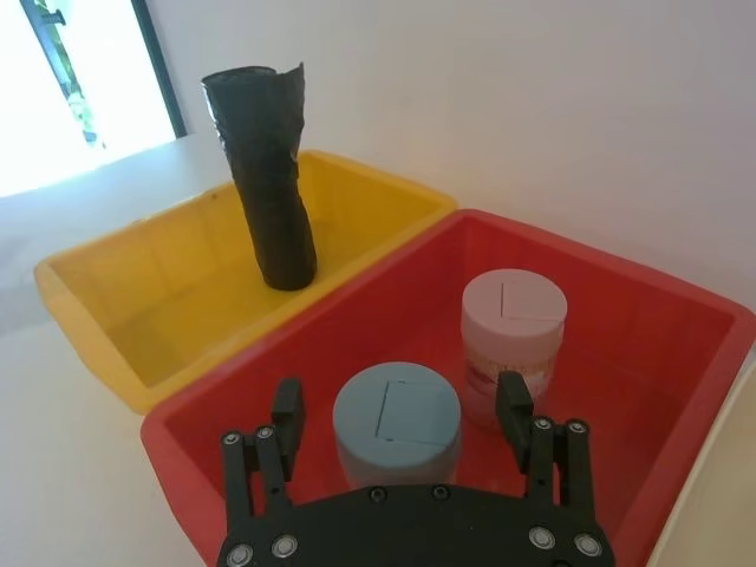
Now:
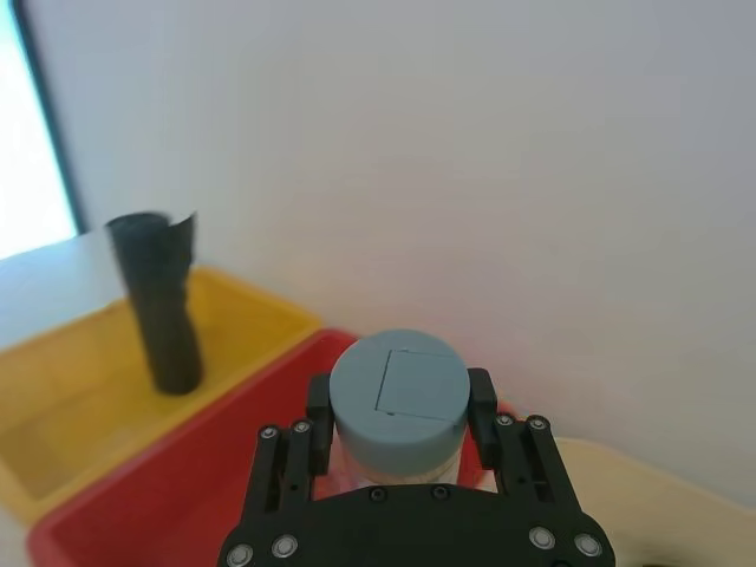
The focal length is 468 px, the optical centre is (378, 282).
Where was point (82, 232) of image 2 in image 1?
[181, 134]
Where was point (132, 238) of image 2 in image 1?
[232, 91]
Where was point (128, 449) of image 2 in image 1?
[241, 337]
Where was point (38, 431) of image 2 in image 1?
[150, 322]
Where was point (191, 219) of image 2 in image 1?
[300, 70]
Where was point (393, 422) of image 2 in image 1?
moved
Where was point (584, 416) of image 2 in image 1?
out of view
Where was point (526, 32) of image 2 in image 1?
out of view
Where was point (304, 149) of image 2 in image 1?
out of view
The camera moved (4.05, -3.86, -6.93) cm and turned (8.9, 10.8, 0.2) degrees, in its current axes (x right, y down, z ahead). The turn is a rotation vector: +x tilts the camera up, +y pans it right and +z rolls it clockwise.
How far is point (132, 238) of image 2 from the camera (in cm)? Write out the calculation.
Match in image 1: (232, 91)
Lens distortion: small
Without the rotation = (232, 91) rotated by (-8.9, -10.8, -0.2) degrees = (138, 161)
Parallax in y = 161 - 238 = -77 px
Pixels from centre = 161 - 282 = -121 px
Depth = (focal length * move down - pixels from centre * move ahead) / parallax = (468 * (-3.86) - (-121) * (-6.93)) / (-77) = (-1806.48 - 838.53) / (-77) = -2645.01 / (-77) = 34.4 cm
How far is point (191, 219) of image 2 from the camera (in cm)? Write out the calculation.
Match in image 1: (300, 70)
Lens distortion: small
Without the rotation = (300, 70) rotated by (-8.9, -10.8, -0.2) degrees = (212, 145)
Parallax in y = 145 - 219 = -74 px
Pixels from centre = 145 - 282 = -137 px
Depth = (focal length * move down - pixels from centre * move ahead) / parallax = (468 * (-3.86) - (-137) * (-6.93)) / (-74) = (-1806.48 - 949.41) / (-74) = -2755.89 / (-74) = 37.2 cm
